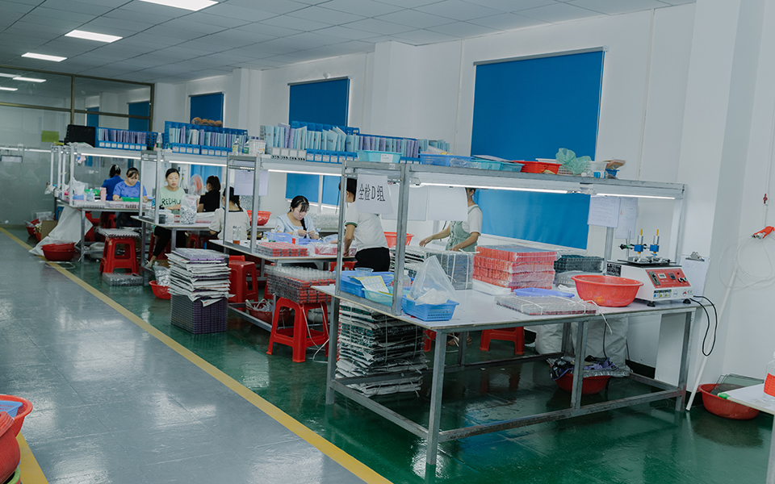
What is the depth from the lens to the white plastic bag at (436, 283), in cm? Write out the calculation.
Edges: (408, 297), (457, 297)
Real span across the line of sight ≈ 29.0 cm
Span in the image = 457 - 408 = 49 px
Focal length ≈ 630 px
Depth = focal length * real span / span in the image = 630 * 29.0 / 49 = 372.9 cm
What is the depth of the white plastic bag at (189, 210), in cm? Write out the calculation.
Edges: (189, 194), (187, 223)
Real span across the line of sight ≈ 36.6 cm
Span in the image = sqrt((189 - 187)^2 + (223 - 194)^2) = 29 px
Depth = focal length * real span / span in the image = 630 * 36.6 / 29 = 795.1 cm
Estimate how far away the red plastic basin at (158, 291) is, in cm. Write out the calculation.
Edges: (149, 284), (170, 294)
Real span across the line of sight ≈ 27.2 cm
Span in the image = sqrt((170 - 149)^2 + (294 - 284)^2) = 23 px
Depth = focal length * real span / span in the image = 630 * 27.2 / 23 = 745.0 cm
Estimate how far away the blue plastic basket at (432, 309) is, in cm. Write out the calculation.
Edges: (401, 306), (453, 312)
Real span across the line of sight ≈ 29.2 cm
Span in the image = sqrt((453 - 401)^2 + (312 - 306)^2) = 52 px
Depth = focal length * real span / span in the image = 630 * 29.2 / 52 = 353.8 cm
